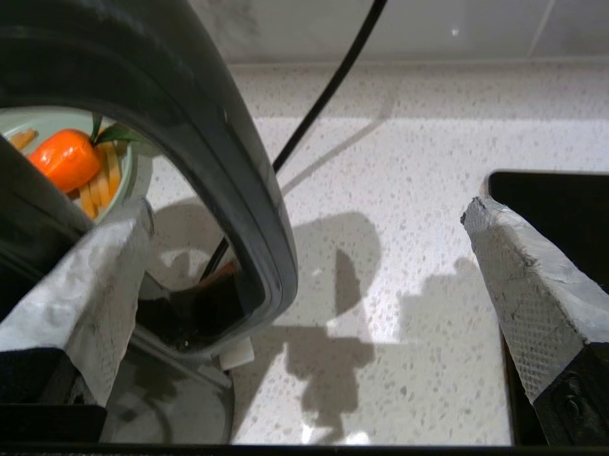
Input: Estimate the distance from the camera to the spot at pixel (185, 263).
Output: 29.5cm from the camera.
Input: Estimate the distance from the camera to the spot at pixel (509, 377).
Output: 23.9cm from the camera.
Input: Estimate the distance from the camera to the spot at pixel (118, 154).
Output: 32.9cm from the camera.
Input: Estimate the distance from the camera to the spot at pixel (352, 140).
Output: 34.0cm from the camera.
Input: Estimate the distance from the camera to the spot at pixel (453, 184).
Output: 31.0cm from the camera.
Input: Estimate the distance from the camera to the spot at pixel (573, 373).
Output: 7.8cm from the camera.
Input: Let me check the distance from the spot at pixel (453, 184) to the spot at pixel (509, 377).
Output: Estimated: 13.6cm.
